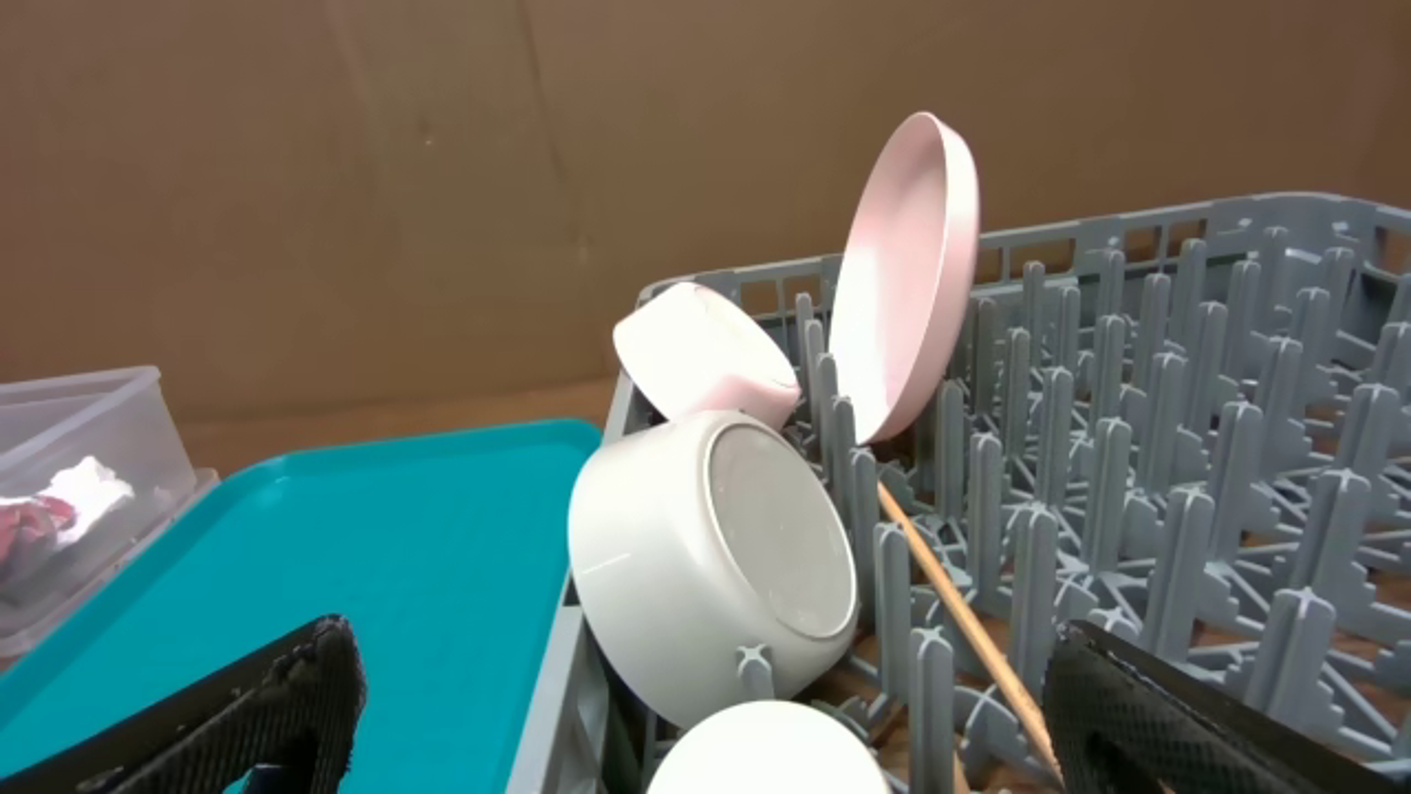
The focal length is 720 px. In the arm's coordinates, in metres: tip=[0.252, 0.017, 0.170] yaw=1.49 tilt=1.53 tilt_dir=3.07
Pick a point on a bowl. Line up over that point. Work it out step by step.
Bowl: at (717, 565)
Going straight down, the gripper lands: below the image
Error right in the image ≈ -0.005 m
Error up in the image ≈ 0.099 m
Image right, in the arm's axes = (cos(yaw), sin(yaw)) = (cos(1.49), sin(1.49)) = (0.081, 0.997)
Image up, in the arm's axes = (-sin(yaw), cos(yaw)) = (-0.997, 0.081)
Move = error right * image right + error up * image up = -0.005 * (0.081, 0.997) + 0.099 * (-0.997, 0.081) = (-0.099, 0.003) m
Goal = tip + move = (0.252, 0.017) + (-0.099, 0.003) = (0.153, 0.020) m
Length of the move = sqrt((-0.099)^2 + 0.003^2) = 0.099 m
Lined up already (within 0.02 m)? 0.099 >= 0.02, so no
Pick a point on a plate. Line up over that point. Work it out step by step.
Plate: at (905, 276)
Going straight down, the gripper lands: below the image
Error right in the image ≈ 0.111 m
Error up in the image ≈ 0.342 m
Image right, in the arm's axes = (cos(yaw), sin(yaw)) = (cos(1.49), sin(1.49)) = (0.081, 0.997)
Image up, in the arm's axes = (-sin(yaw), cos(yaw)) = (-0.997, 0.081)
Move = error right * image right + error up * image up = 0.111 * (0.081, 0.997) + 0.342 * (-0.997, 0.081) = (-0.332, 0.138) m
Goal = tip + move = (0.252, 0.017) + (-0.332, 0.138) = (-0.080, 0.155) m
Length of the move = sqrt((-0.332)^2 + 0.138^2) = 0.360 m
Lined up already (within 0.02 m)? 0.360 >= 0.02, so no
